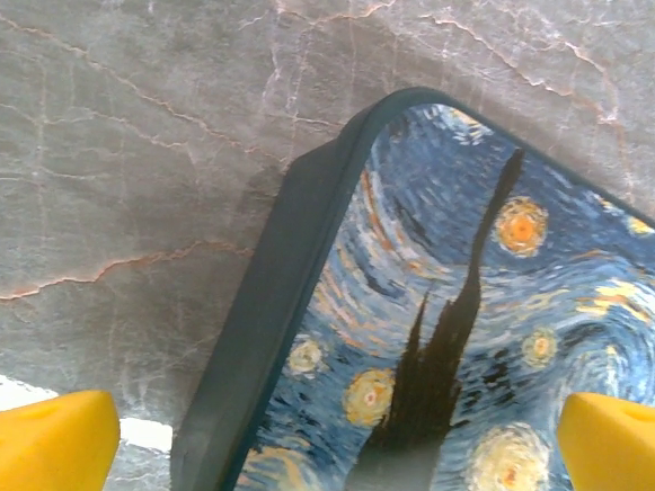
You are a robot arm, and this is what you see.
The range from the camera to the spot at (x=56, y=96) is 13.1 centimetres.
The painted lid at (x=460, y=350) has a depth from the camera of 9.0 centimetres.
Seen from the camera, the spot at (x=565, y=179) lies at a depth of 9.6 centimetres.
